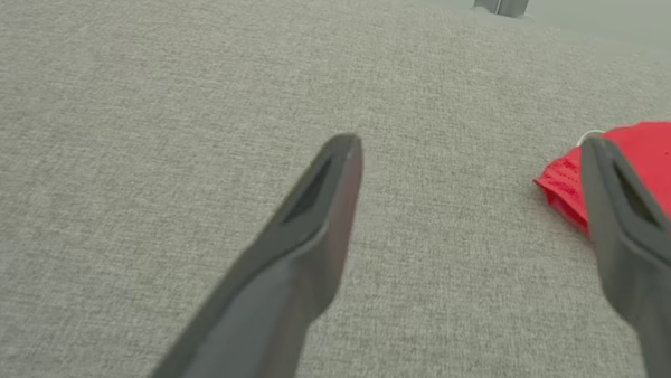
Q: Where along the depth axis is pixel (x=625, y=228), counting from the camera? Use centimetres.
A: 7.6 centimetres
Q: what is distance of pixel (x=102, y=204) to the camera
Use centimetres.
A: 22.6 centimetres
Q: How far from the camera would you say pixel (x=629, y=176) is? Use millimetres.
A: 84 millimetres
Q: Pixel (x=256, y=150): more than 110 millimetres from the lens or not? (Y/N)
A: Y
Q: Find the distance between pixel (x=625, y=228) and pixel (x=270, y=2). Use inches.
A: 12.8 inches
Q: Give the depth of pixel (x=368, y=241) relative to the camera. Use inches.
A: 8.6 inches
